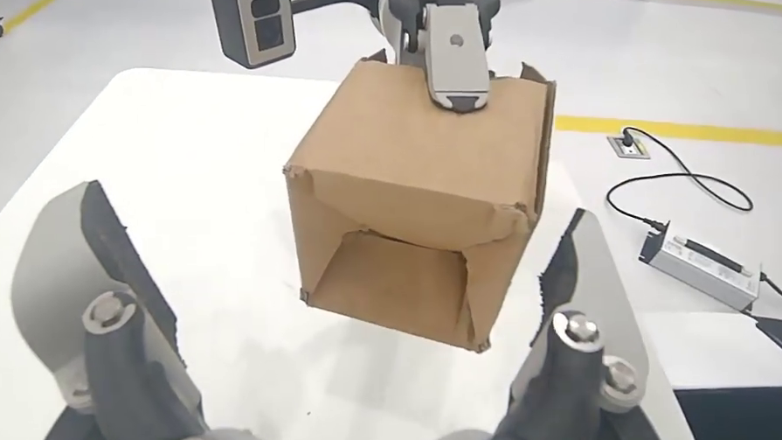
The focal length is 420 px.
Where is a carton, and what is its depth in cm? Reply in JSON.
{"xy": [415, 205], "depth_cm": 12.8}
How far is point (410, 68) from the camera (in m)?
0.172
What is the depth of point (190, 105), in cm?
53.8
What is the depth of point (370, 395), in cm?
29.8
